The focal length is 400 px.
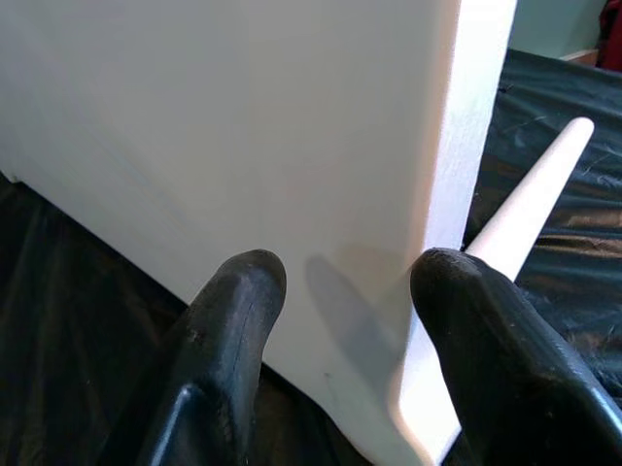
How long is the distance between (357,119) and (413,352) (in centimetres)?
7.9

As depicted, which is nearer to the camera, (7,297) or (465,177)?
(465,177)

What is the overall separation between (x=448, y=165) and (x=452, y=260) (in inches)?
0.92

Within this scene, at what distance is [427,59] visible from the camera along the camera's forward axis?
7.6 centimetres

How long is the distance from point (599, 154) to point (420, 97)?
0.412 meters

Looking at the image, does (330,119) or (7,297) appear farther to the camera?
(7,297)

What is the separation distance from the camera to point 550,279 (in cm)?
27.3

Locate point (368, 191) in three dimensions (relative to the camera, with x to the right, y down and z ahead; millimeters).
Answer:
(14, -11, 101)

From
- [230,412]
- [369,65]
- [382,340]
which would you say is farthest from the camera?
[382,340]

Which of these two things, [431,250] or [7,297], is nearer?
[431,250]

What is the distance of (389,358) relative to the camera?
0.134 meters

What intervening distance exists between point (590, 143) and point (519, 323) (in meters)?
0.445

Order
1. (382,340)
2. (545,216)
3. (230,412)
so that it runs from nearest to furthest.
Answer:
1. (230,412)
2. (382,340)
3. (545,216)

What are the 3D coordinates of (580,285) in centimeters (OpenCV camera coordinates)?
(18.0, 3.5, 26.5)

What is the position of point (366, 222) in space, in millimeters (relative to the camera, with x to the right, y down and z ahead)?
(14, -3, 107)

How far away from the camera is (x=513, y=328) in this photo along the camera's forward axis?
0.208 ft

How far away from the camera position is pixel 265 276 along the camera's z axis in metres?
0.089

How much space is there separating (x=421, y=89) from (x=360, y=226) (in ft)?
0.135

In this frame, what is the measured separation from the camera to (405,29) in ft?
0.249

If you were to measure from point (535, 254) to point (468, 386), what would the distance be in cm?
25.8

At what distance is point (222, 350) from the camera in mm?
62

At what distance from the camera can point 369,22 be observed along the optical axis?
79mm

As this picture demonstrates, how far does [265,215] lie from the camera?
13.4 centimetres
